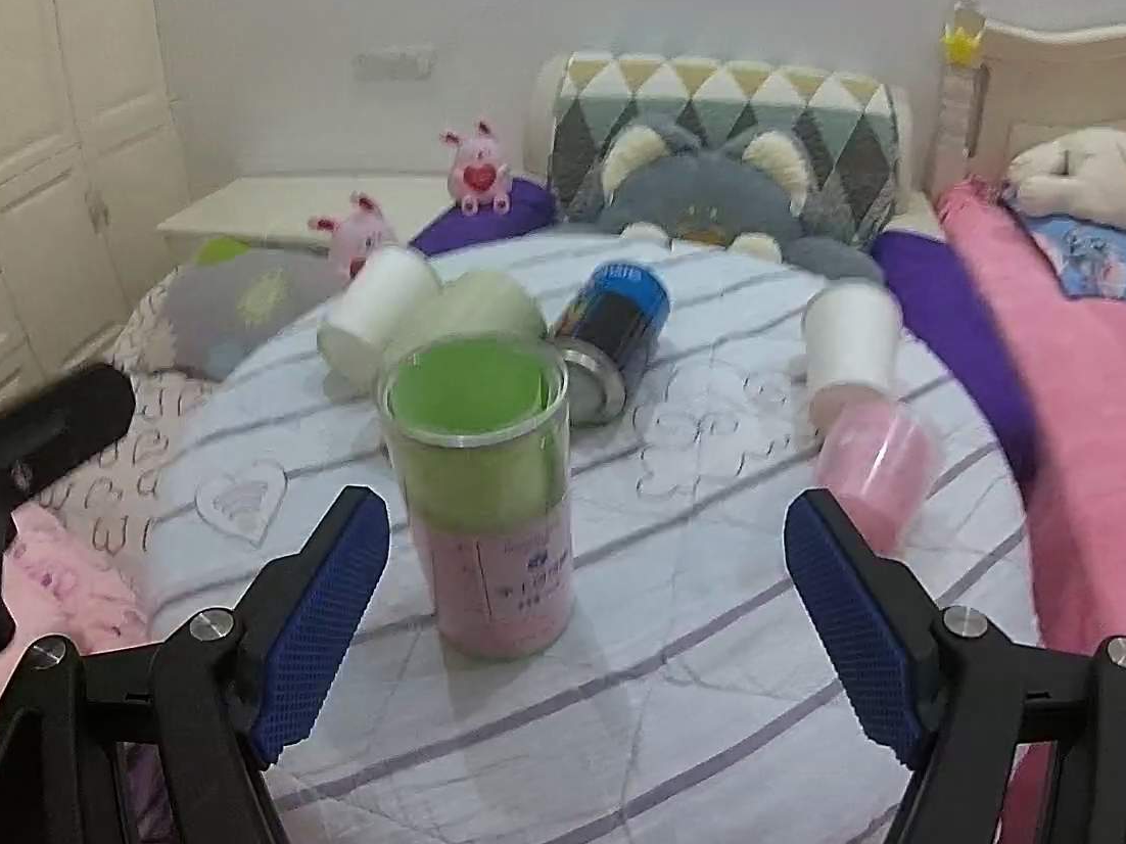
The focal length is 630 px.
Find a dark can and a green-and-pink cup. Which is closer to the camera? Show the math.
Dark can: at (611, 338), depth ≈ 37.4 cm
Green-and-pink cup: at (486, 493), depth ≈ 20.0 cm
Compare the depths: 20.0 < 37.4
Closer: green-and-pink cup
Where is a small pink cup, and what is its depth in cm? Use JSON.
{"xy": [877, 463], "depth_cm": 27.1}
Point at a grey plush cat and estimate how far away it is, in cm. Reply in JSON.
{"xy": [702, 211], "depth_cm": 98.8}
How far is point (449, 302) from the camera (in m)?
0.383
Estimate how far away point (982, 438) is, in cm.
35.4
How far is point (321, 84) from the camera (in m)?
1.482
